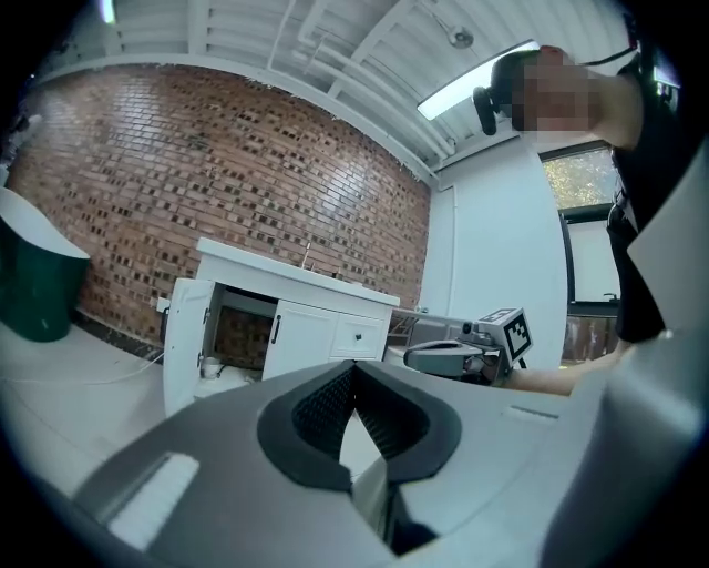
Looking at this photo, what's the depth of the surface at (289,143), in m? around 1.10 m
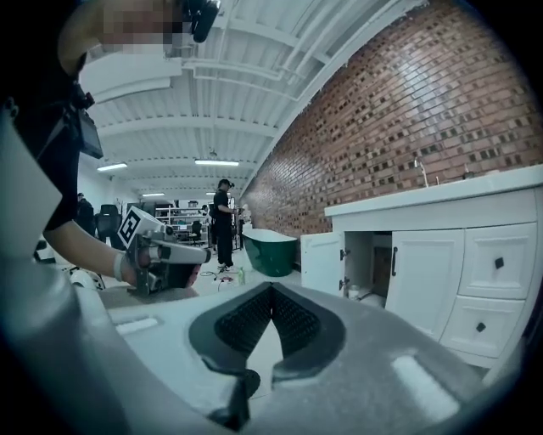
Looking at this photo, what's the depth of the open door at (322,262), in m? around 0.61 m
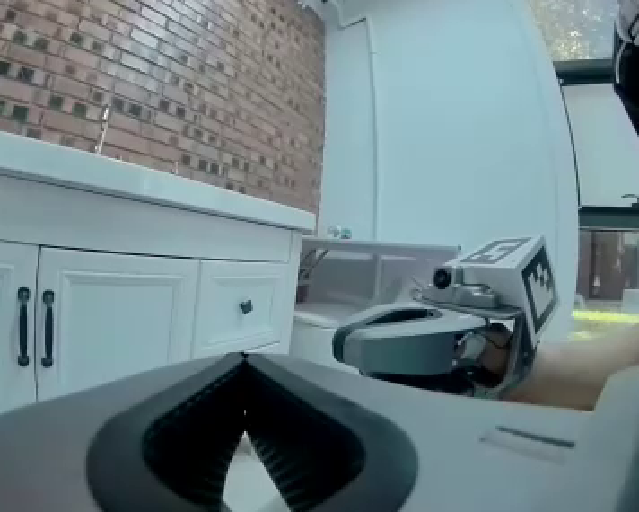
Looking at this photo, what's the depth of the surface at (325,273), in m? around 1.71 m
